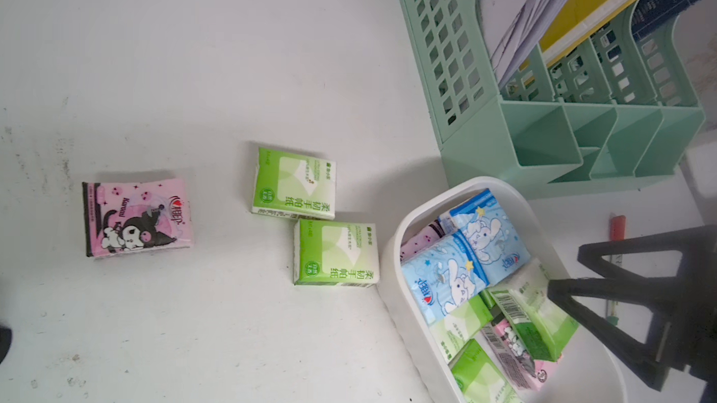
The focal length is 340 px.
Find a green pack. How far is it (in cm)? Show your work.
Pixel: (294, 179)
Edges: (256, 180), (334, 190)
Size in pixels = sqrt((334 - 256)^2 + (190 - 180)^2) = 79 px
True size: about 7.0 cm
Depth = focal length * true size / size in pixels = 340 * 7.0 / 79 = 30.1 cm
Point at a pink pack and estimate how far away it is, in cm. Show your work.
Pixel: (137, 215)
Edges: (136, 182), (139, 251)
Size in pixels = sqrt((139 - 136)^2 + (251 - 182)^2) = 69 px
True size: about 5.0 cm
Depth = focal length * true size / size in pixels = 340 * 5.0 / 69 = 24.6 cm
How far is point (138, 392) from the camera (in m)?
0.257
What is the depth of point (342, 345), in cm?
31.2
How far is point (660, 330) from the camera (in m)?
0.210
